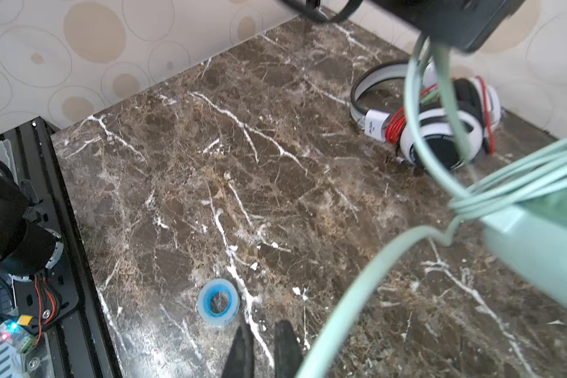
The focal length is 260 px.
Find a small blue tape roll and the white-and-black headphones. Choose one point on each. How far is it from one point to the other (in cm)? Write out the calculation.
Small blue tape roll: pixel (218, 284), depth ≈ 32.2 cm
White-and-black headphones: pixel (478, 101), depth ≈ 34.9 cm
Gap in the image plane ≈ 41.4 cm
Depth gap = 34.9 - 32.2 = 2.7 cm
Straight-line distance = √(gap in the image plane² + depth gap²) = √(41.4² + 2.7²) = 41.5 cm
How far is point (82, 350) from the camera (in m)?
0.310
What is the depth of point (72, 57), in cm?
50.2
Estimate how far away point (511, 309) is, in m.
0.303
